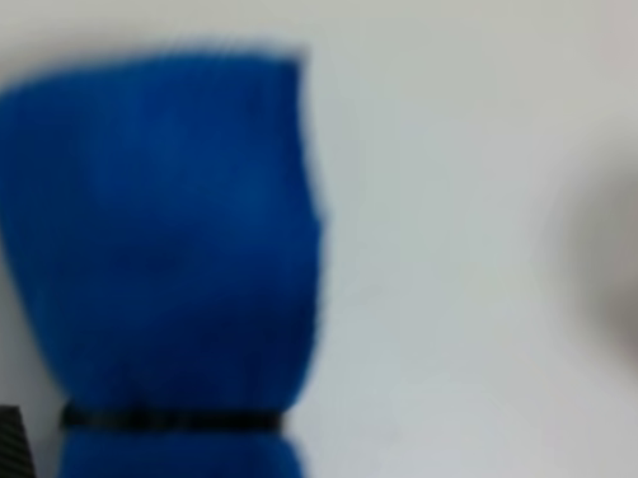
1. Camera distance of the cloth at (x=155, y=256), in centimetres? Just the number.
20.0
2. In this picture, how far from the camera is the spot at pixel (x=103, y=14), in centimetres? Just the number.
20.9
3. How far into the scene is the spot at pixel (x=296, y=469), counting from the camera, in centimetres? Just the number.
20.9
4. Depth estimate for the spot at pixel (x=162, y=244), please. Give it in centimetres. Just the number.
20.1
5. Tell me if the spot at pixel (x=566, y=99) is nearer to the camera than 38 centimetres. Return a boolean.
true
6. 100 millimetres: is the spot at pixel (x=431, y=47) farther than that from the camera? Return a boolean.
true
